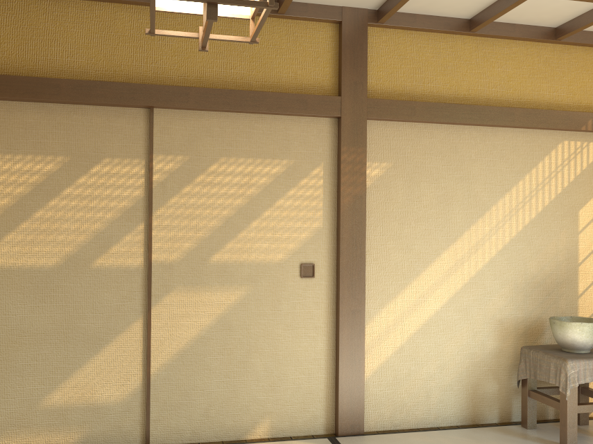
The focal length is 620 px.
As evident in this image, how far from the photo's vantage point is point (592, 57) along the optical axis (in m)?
4.85

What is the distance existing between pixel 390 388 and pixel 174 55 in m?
2.77

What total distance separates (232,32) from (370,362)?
2.49 meters

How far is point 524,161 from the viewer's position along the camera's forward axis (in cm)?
469

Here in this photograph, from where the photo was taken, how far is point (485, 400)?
181 inches

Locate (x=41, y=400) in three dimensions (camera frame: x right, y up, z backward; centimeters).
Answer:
(-163, -114, -391)

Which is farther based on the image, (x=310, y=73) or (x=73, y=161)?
(x=310, y=73)

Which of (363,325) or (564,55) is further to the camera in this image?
(564,55)

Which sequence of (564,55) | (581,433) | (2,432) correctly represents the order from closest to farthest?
(2,432) → (581,433) → (564,55)

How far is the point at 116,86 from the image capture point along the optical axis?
13.0ft

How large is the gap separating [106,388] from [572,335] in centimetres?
314

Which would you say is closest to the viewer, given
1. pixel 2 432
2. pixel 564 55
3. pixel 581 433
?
pixel 2 432

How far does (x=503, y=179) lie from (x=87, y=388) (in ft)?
10.8

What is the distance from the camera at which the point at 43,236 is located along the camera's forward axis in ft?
12.9

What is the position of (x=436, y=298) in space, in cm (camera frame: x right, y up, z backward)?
(103, -56, -451)

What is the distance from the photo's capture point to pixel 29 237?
391 cm

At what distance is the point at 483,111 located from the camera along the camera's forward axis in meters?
4.54

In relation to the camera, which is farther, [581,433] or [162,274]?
[581,433]

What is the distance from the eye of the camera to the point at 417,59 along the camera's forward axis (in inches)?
177

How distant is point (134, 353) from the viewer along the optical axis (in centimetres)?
404

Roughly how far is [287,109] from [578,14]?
7.26ft

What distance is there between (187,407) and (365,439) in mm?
1227

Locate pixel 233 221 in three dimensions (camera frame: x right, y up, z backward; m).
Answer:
(-0.43, 0.00, -4.19)
